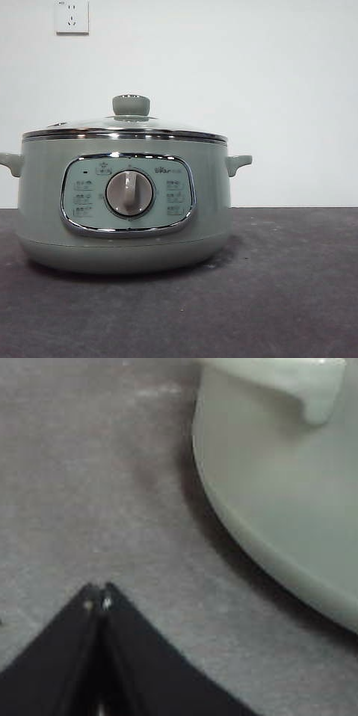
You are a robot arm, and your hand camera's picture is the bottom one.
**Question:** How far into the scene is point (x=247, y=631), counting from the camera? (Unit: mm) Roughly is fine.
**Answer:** 283mm

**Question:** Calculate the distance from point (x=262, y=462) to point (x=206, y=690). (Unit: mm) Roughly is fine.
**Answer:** 175mm

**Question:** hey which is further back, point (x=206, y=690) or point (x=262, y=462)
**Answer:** Point (x=262, y=462)

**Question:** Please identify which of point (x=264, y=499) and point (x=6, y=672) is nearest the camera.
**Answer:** Point (x=6, y=672)

